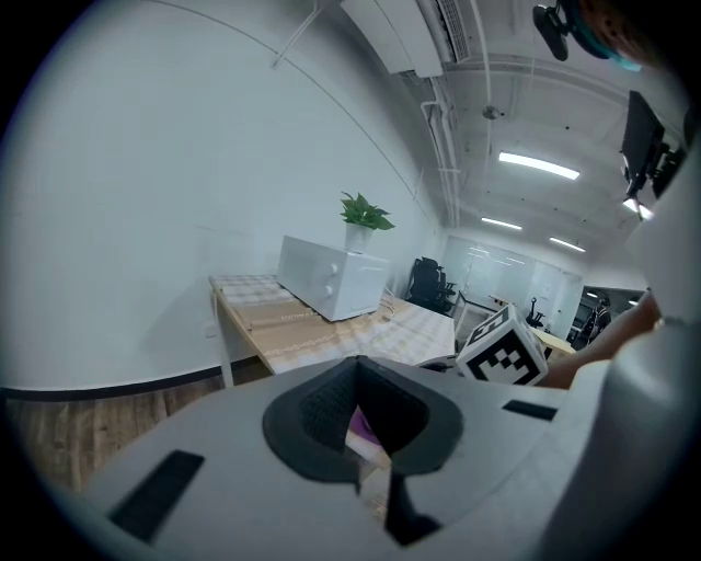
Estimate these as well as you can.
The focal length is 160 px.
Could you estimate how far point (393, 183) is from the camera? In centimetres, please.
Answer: 198.0 cm
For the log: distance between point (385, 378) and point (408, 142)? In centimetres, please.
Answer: 286.2 cm
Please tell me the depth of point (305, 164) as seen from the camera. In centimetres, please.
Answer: 99.7 cm
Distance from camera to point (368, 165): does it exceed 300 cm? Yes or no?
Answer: no
